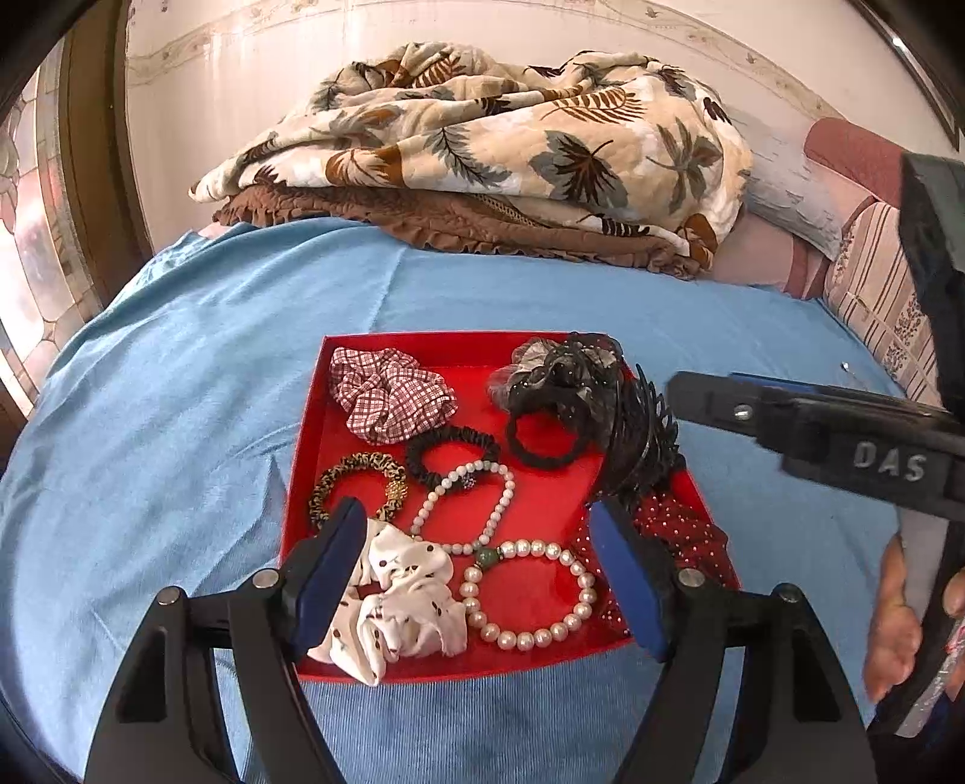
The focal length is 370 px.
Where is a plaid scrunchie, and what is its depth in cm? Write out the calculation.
Position in the image: (389, 392)
Endpoints: (331, 395), (456, 398)
Size in the image = √((456 − 331)² + (398 − 395)²) = 125 px
Actual size ≈ 8.4 cm
Distance from the camera = focal length × actual size / size in the image = 370 × 8.4 / 125 = 24.9 cm
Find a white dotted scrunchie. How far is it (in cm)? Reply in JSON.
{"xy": [398, 603], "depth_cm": 12.4}
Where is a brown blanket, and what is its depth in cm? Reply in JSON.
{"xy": [423, 218], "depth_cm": 48.1}
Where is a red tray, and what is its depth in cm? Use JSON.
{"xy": [305, 423], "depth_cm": 20.7}
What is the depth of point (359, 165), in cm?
40.0
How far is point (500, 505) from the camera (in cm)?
21.2
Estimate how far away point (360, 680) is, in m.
0.109
